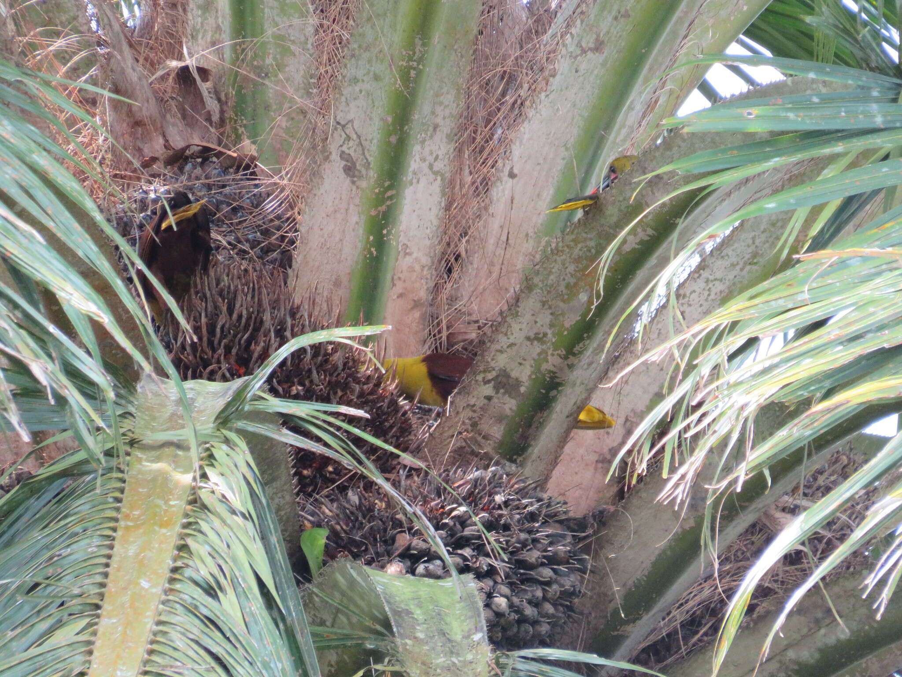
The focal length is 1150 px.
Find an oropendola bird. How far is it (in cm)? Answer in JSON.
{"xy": [449, 377], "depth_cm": 191.0}
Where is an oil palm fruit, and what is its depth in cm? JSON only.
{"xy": [512, 531], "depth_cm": 151.7}
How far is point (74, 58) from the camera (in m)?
2.052
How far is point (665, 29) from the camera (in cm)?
177.7
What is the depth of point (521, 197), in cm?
192.5
